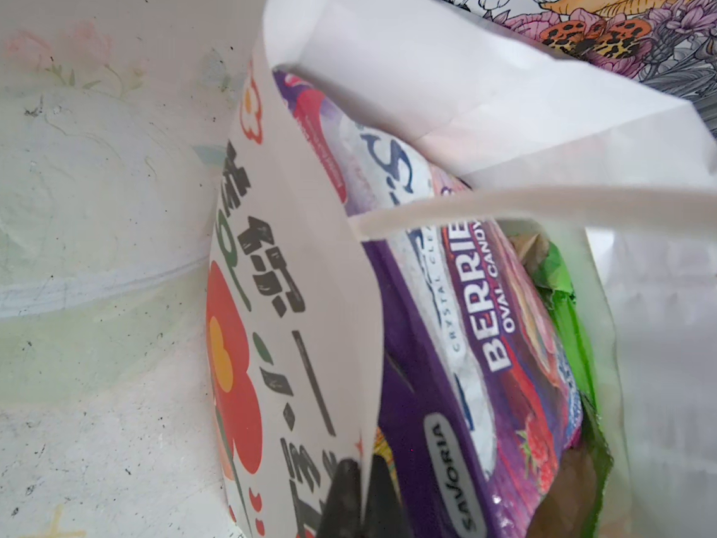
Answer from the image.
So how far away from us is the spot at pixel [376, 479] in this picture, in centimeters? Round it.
9
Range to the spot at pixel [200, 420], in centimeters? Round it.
31
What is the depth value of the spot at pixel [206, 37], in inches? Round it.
13
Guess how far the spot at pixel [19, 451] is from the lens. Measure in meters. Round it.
0.26
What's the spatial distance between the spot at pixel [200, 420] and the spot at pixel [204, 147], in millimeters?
188
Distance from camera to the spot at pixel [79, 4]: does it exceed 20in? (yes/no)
no
